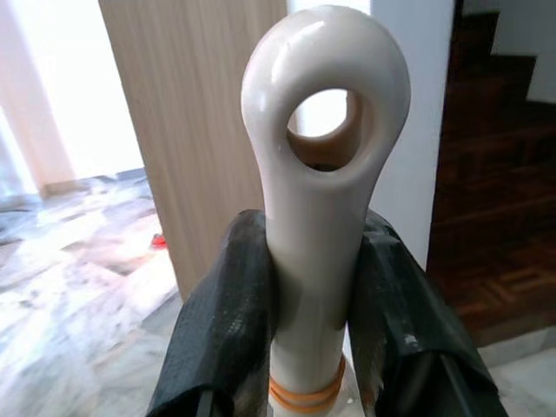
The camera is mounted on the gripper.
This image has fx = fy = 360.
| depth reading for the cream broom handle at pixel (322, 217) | 6.4 cm. |
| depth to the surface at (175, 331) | 6.3 cm. |
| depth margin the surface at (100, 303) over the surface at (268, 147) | 135.1 cm. |
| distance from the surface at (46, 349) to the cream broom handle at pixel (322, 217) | 149.6 cm. |
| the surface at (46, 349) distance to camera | 121.7 cm. |
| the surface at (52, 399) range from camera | 102.9 cm. |
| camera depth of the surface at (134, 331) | 125.3 cm. |
